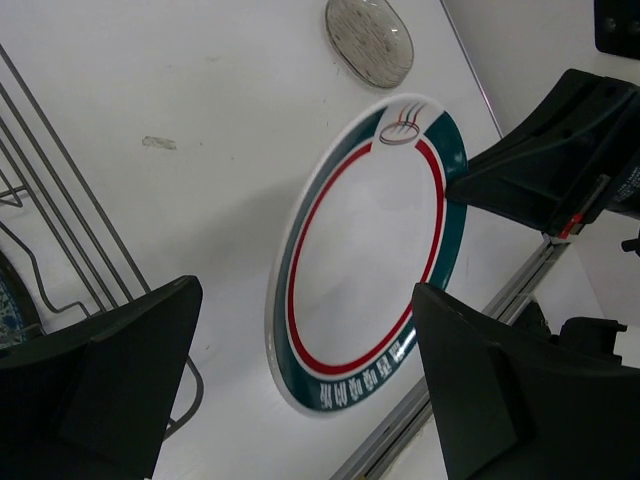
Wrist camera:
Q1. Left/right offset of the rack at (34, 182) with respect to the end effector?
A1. left by 8.9 inches

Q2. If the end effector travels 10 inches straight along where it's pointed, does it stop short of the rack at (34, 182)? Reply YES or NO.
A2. NO

